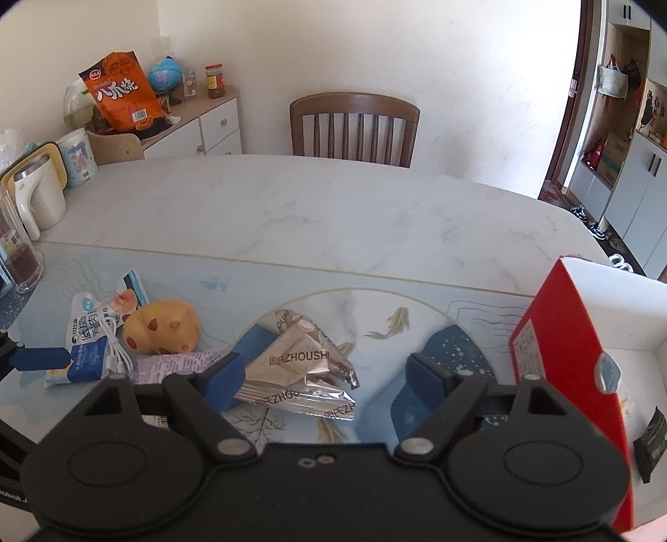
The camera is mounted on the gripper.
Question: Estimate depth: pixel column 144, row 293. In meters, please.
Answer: The depth is 0.281 m.

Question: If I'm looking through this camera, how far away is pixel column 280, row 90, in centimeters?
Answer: It's about 98.8 cm away.

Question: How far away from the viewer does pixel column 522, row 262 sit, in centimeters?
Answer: Roughly 35.4 cm.

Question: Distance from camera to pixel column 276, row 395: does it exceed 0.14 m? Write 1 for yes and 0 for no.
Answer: 1

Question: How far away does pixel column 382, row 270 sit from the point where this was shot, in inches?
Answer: 13.2 in or so.

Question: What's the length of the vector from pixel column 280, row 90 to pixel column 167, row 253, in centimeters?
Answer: Roughly 93.4 cm.

